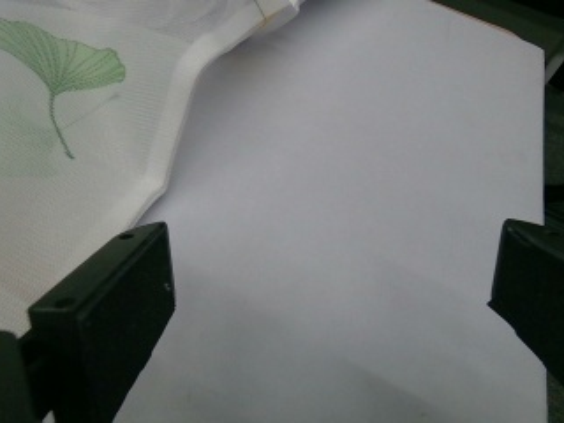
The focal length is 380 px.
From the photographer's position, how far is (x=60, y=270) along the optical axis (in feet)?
0.42

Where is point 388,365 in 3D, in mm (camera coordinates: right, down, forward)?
(37, 54, 131)

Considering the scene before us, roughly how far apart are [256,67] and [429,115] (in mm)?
112

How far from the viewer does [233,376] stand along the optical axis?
0.391 ft

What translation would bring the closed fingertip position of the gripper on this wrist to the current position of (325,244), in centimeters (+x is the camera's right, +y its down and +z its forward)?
(0.4, 0.7, 4.7)

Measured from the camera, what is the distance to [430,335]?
142 mm

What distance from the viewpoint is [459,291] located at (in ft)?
0.52

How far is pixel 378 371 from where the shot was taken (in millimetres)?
129

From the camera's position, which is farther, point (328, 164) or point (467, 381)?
point (328, 164)

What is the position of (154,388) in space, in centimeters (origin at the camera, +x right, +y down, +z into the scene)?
(-3.7, 5.1, 11.3)

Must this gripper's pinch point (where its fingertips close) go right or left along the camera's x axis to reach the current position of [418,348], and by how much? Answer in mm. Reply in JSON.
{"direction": "right", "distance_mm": 36}

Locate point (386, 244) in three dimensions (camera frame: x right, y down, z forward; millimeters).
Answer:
(46, 14, 166)

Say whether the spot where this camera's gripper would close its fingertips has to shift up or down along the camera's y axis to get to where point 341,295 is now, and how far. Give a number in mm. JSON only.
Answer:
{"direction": "down", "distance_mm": 25}

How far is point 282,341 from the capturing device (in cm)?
12.9

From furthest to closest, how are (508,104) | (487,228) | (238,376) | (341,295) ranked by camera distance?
(508,104) > (487,228) > (341,295) > (238,376)

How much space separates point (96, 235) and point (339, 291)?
0.297 ft

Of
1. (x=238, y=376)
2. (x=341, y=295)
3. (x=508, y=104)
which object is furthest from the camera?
(x=508, y=104)

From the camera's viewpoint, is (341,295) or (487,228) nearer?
(341,295)

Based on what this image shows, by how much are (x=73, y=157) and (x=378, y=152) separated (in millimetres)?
143

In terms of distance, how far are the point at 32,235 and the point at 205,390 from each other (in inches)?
3.13

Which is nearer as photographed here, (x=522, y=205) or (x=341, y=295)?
(x=341, y=295)

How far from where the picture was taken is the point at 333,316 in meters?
0.14

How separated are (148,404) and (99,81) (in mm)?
124

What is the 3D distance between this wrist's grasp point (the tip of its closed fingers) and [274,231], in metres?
0.05

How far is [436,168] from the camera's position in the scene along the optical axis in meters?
0.21

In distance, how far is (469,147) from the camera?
0.740ft

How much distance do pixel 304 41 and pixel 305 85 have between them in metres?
0.06
